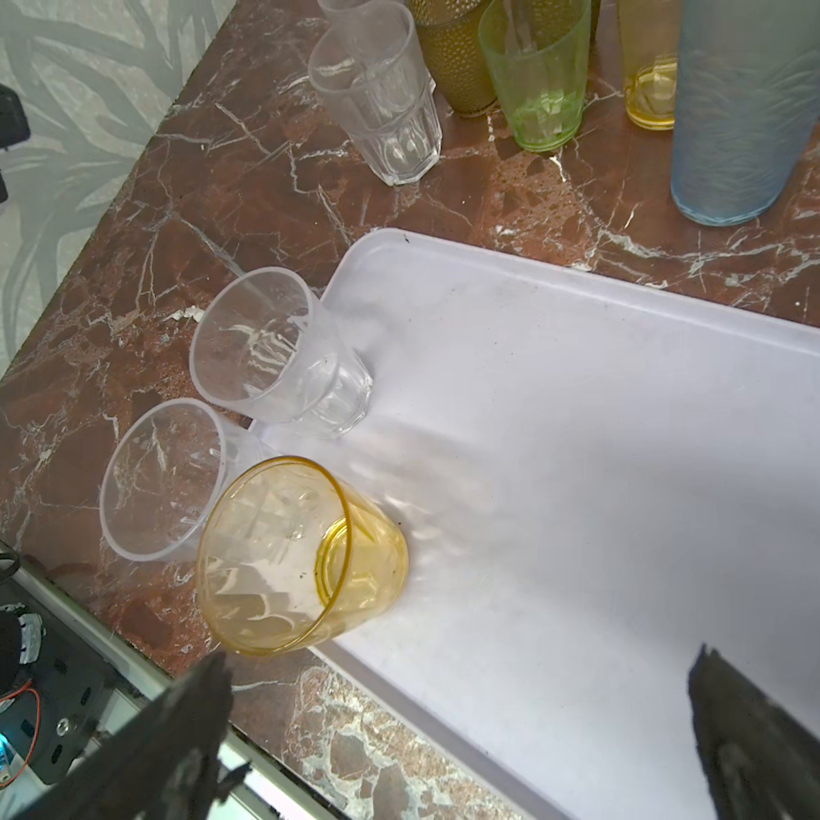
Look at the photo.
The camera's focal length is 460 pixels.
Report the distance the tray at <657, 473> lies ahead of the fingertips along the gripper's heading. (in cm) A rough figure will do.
about 15 centimetres
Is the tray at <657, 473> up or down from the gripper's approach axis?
down
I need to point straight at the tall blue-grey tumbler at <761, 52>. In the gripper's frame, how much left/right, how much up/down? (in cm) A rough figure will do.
14 centimetres to the right and 13 centimetres up
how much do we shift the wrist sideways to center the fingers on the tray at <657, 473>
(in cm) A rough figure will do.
12 centimetres to the right
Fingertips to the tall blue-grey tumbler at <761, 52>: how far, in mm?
about 260 millimetres
